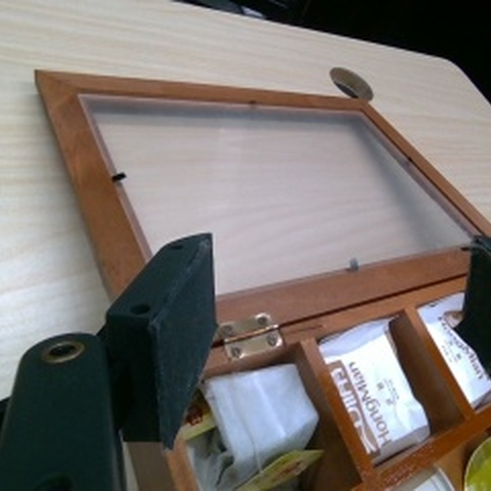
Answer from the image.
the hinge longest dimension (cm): 2
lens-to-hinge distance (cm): 17
